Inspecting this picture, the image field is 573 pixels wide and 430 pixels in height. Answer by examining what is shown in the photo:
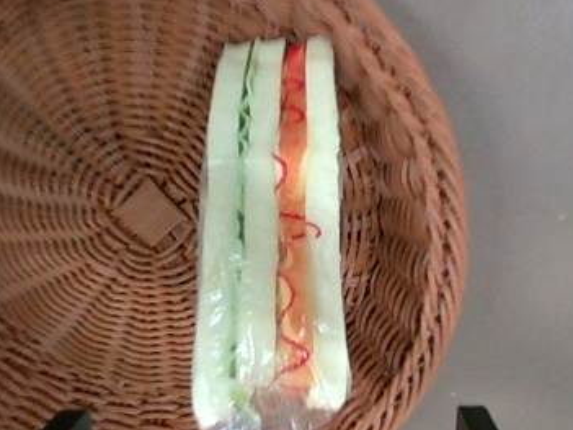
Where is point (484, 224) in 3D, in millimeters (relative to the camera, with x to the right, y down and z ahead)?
(97, 5, 304)

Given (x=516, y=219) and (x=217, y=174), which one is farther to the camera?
(x=516, y=219)

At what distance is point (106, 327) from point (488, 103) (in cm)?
21.9

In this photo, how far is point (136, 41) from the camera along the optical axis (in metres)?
0.288

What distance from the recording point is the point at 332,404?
205mm

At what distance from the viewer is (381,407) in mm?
282

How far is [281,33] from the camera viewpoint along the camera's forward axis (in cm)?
26.7

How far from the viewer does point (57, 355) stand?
34.3 centimetres

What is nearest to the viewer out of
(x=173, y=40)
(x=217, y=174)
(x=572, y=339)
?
(x=217, y=174)

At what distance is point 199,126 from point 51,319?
0.128m

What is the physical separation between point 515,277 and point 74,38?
0.238 metres

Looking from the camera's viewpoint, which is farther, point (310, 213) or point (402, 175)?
point (402, 175)

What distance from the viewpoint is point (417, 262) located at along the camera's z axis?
0.867 ft

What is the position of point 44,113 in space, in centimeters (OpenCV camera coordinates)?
(-11.1, -4.8, 30.6)

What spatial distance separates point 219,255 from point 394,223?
93 mm

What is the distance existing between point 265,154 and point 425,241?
8.0cm

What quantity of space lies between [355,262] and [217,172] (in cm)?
10.0

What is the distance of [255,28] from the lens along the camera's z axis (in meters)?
0.272

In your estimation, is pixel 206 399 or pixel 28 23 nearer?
pixel 206 399

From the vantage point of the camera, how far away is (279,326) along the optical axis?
0.682ft

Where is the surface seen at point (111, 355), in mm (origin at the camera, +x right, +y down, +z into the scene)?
(-87, 71, 341)

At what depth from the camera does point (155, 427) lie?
0.335 metres

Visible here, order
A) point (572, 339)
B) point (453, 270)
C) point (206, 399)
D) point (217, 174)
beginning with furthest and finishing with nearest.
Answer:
point (572, 339), point (453, 270), point (217, 174), point (206, 399)
